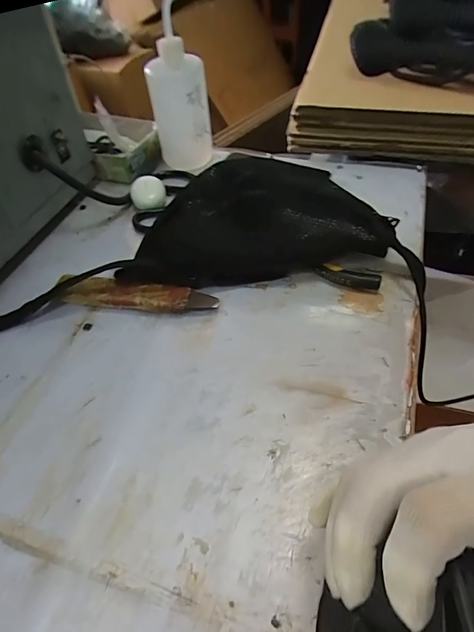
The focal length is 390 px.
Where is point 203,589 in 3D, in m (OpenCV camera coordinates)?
(-0.023, 0.182, 0.251)

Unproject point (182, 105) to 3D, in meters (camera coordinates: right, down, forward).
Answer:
(-0.077, -0.294, 0.562)

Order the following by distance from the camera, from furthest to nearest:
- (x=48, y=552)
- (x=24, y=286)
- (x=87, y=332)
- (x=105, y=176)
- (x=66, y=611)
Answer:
(x=105, y=176) → (x=24, y=286) → (x=87, y=332) → (x=48, y=552) → (x=66, y=611)

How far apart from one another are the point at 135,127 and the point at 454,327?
74.3 centimetres

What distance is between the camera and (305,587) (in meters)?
0.249

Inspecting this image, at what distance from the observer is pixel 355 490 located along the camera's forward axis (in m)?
0.175

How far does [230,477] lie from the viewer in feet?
0.979

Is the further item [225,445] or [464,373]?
[464,373]

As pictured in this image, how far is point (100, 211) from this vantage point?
55.4 centimetres

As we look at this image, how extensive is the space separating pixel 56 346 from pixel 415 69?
63.1 cm

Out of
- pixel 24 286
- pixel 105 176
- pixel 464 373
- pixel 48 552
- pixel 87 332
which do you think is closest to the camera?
pixel 48 552

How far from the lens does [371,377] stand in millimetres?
350

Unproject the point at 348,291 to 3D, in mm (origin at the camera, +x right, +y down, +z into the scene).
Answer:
(118, -25, 419)

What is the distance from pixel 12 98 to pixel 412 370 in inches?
19.77

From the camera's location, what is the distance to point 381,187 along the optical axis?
0.550 meters

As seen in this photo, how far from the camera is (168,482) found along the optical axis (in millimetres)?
299

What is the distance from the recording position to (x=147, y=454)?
31.5 centimetres

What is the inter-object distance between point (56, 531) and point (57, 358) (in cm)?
16.7

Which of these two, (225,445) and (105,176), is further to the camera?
(105,176)

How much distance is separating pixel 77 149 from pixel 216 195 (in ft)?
0.802

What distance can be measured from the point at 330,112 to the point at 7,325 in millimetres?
503

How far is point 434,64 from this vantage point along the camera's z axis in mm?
576

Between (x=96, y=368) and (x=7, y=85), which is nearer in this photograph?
(x=96, y=368)
